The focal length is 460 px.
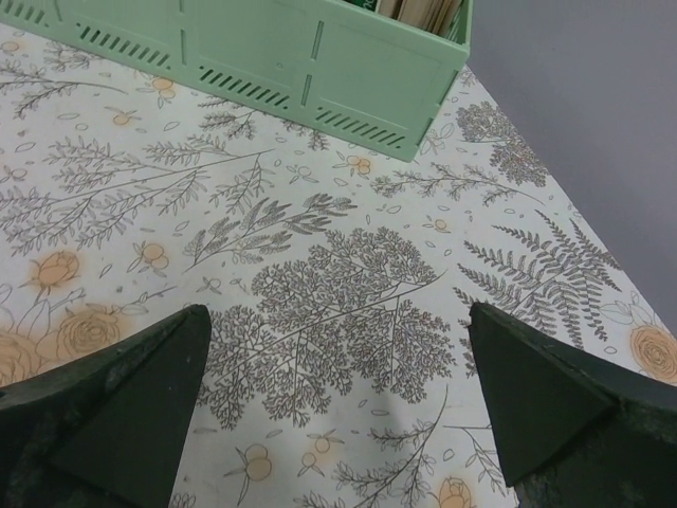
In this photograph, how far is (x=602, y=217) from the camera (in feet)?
1.13

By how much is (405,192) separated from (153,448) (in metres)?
0.23

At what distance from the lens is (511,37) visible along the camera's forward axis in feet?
1.27

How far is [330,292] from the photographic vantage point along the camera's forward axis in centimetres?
25.2

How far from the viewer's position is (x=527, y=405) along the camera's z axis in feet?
0.34

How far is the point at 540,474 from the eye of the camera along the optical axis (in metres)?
0.10

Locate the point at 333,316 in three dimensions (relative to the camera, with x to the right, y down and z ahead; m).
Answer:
(-0.003, 0.034, 0.245)

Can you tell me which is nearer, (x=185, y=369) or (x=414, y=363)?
(x=185, y=369)

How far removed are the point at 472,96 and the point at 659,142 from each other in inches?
5.54

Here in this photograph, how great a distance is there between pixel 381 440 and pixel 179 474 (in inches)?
3.60

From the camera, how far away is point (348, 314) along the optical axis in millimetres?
248

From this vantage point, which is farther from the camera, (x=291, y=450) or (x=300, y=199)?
(x=300, y=199)

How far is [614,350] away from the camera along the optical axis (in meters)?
0.28

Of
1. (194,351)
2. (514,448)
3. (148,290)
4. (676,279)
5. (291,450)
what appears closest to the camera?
(514,448)

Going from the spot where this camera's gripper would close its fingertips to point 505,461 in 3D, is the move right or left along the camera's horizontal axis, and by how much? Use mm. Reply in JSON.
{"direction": "right", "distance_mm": 43}

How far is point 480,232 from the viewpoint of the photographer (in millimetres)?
303

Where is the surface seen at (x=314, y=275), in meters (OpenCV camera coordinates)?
(-0.013, 0.012, 0.256)

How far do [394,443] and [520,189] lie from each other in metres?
0.21

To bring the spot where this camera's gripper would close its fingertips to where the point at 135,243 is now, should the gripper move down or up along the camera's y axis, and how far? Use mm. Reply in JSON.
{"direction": "up", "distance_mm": 25}

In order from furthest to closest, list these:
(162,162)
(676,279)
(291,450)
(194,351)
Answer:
(676,279) > (162,162) > (291,450) > (194,351)

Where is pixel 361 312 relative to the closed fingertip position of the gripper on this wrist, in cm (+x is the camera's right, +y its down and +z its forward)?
(1.3, 1.2, 10.1)

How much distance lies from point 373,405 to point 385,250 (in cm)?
9.3

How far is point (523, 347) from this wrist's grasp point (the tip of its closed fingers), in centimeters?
6.2

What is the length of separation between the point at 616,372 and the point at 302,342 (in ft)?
0.54

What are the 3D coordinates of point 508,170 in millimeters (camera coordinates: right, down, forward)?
(127, -62, 343)

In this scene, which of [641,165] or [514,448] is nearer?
[514,448]

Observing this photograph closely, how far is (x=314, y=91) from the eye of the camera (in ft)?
0.95
